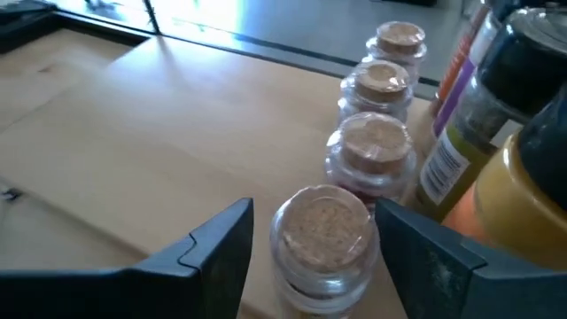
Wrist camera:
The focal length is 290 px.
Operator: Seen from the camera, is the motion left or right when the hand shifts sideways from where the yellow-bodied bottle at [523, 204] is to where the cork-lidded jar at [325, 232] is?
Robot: left
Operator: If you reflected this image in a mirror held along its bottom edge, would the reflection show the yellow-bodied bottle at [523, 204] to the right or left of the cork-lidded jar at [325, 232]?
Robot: right
